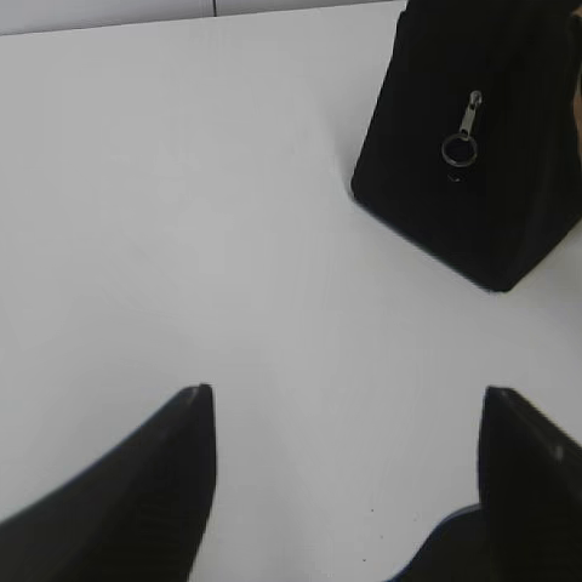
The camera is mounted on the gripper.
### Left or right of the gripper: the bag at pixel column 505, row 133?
Right

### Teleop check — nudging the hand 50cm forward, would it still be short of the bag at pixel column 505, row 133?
No

